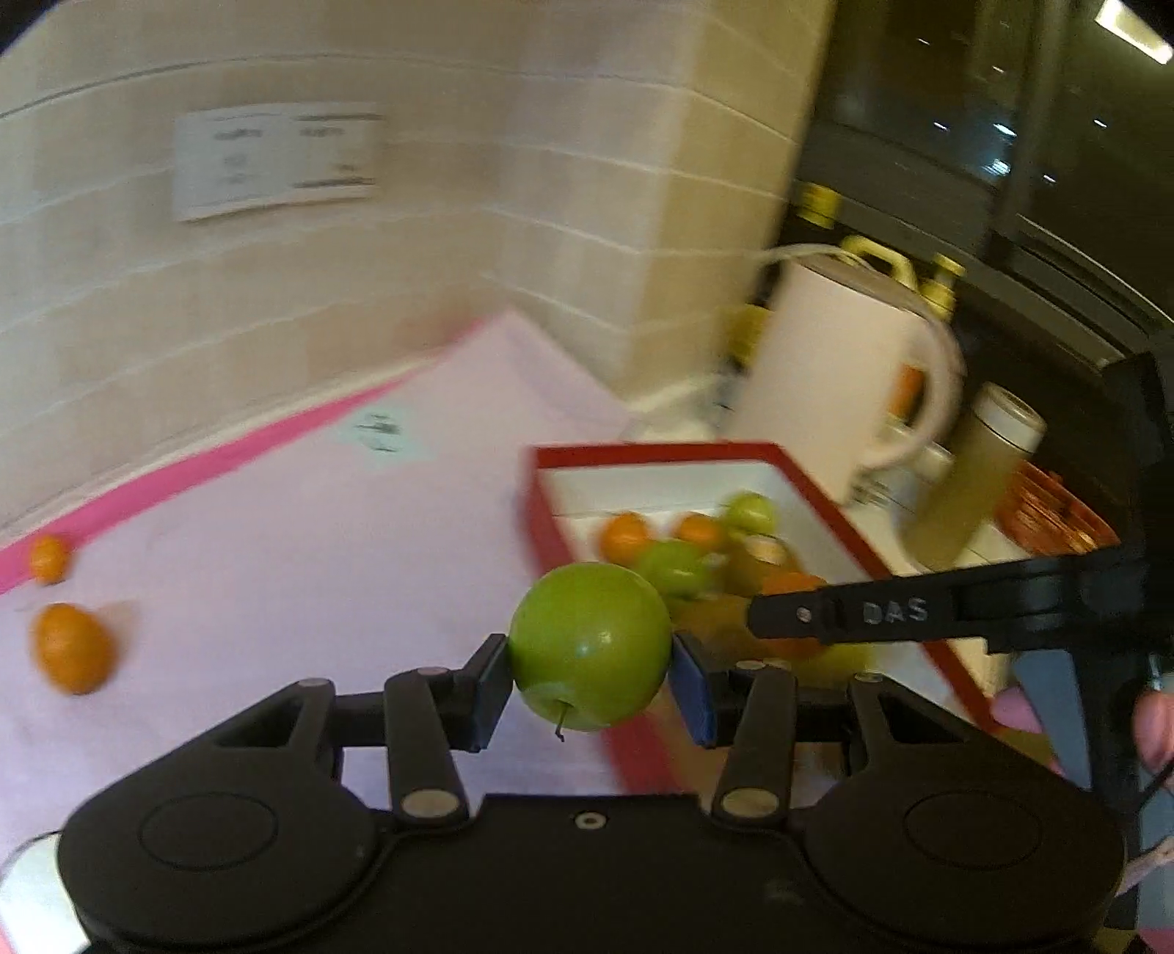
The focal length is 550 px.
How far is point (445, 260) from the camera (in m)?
0.491
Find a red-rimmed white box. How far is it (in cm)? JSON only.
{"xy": [661, 456], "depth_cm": 41.1}
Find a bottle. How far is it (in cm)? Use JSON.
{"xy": [969, 478], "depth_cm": 43.4}
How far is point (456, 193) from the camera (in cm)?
45.0
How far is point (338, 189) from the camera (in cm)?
35.3
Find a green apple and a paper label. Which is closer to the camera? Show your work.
Green apple: at (589, 646), depth ≈ 13.1 cm
Paper label: at (382, 434), depth ≈ 43.6 cm
Compare the depths: 13.1 < 43.6
Closer to the camera: green apple
